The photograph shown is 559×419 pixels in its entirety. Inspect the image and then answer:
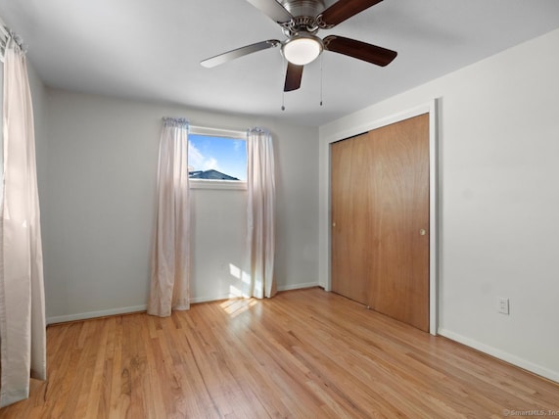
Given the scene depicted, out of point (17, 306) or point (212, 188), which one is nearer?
point (17, 306)

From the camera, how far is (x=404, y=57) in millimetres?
2304

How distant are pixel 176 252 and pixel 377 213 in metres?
2.33

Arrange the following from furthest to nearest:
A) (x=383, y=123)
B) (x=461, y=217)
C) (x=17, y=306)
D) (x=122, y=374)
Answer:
(x=383, y=123)
(x=461, y=217)
(x=122, y=374)
(x=17, y=306)

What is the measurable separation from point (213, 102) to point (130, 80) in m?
0.87

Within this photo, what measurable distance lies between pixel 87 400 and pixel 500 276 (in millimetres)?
2979

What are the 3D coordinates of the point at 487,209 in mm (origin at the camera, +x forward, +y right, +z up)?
(2349, 1653, -4)

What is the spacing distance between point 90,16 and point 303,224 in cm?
320

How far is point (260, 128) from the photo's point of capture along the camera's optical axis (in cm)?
378

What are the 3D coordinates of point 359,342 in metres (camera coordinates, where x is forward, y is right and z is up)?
(2.53, 0.69, -1.15)

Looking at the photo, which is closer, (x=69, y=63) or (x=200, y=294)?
(x=69, y=63)

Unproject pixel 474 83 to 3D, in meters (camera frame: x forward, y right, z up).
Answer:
(2.42, 1.60, 1.03)

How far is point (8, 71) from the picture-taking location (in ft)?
5.52

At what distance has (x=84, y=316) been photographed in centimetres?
294

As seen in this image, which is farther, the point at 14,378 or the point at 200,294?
the point at 200,294

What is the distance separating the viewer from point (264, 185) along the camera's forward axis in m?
3.76

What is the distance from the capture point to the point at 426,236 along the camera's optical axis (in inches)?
109

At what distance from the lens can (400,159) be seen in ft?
9.97

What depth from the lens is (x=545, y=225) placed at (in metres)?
2.03

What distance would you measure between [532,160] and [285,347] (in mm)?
2326

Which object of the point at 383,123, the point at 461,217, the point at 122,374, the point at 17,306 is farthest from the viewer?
the point at 383,123

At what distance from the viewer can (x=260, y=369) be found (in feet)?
6.82

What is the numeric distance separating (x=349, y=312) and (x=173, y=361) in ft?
6.25
